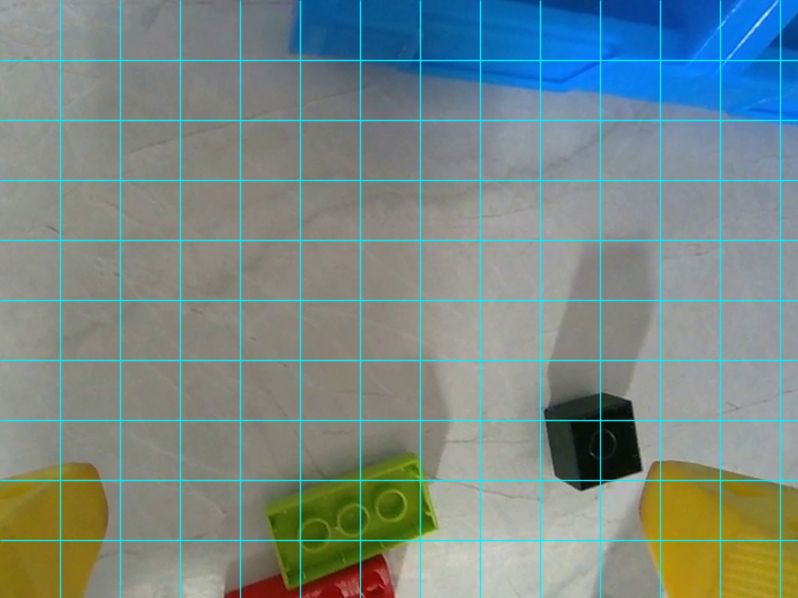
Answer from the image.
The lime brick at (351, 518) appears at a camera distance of 21.3 centimeters.
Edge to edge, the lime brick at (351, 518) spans 3.3 centimeters.
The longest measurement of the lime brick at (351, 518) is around 6.4 centimeters.
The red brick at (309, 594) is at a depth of 20.3 centimeters.
